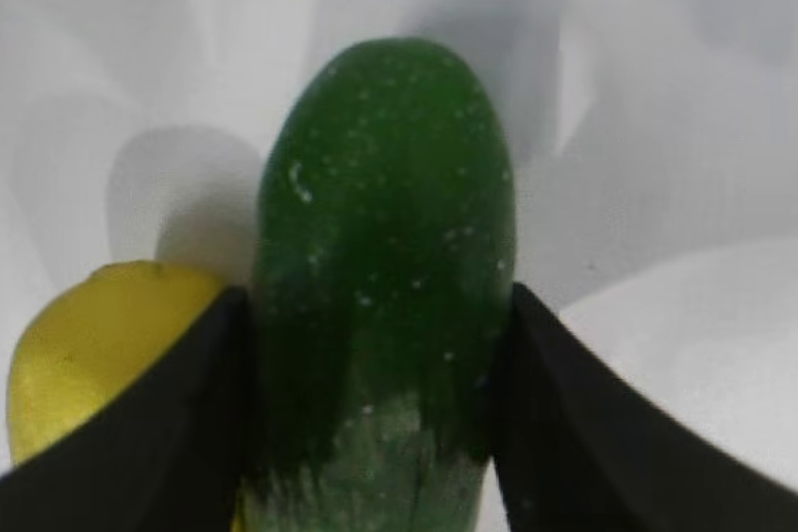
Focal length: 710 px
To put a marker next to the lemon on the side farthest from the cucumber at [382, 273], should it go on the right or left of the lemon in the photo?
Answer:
left
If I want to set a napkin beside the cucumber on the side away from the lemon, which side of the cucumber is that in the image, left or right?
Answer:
right
